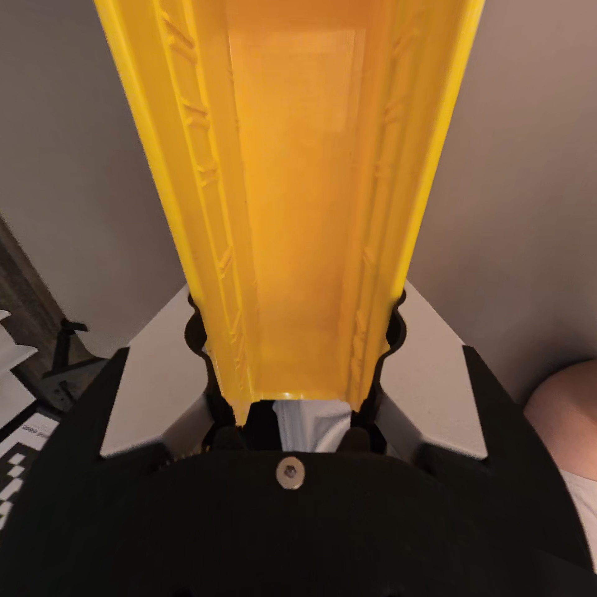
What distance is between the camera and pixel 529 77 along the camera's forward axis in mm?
219

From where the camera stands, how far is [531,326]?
340mm

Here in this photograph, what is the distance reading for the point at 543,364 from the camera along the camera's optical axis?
36.7cm

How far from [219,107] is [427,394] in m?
0.169

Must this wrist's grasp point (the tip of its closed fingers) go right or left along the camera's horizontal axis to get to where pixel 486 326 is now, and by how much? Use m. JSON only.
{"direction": "right", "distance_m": 0.265}

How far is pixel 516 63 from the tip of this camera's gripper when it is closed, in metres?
0.273

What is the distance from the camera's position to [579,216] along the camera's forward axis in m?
0.264

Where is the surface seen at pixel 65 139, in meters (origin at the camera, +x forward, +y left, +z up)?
(0.324, 0.301, 0.205)

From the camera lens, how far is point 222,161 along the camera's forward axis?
0.143 meters

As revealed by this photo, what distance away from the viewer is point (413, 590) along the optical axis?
0.037 m

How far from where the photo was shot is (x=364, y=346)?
15.6 cm

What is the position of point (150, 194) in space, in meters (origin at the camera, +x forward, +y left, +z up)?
(0.342, 0.203, 0.142)

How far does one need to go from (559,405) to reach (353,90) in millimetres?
457

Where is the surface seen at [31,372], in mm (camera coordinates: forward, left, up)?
(2192, 2333, -643)

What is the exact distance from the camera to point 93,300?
0.478 meters

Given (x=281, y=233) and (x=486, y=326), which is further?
(x=486, y=326)

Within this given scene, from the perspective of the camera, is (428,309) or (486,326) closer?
(428,309)

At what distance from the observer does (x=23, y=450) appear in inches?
23.45

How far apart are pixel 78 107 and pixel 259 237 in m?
0.301

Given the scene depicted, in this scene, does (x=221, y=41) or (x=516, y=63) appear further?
(x=516, y=63)

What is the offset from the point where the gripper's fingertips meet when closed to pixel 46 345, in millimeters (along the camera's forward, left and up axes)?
(1809, 1971, -383)

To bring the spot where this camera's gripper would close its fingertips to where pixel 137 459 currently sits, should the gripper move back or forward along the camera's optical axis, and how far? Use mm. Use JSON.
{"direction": "back", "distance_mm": 96}

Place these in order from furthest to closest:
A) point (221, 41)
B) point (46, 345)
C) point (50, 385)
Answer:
point (46, 345)
point (50, 385)
point (221, 41)

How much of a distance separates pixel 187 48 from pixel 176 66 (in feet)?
0.062

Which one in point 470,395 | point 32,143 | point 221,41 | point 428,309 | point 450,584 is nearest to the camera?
point 450,584

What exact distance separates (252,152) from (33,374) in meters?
3.154

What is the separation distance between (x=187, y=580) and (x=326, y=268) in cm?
21.4
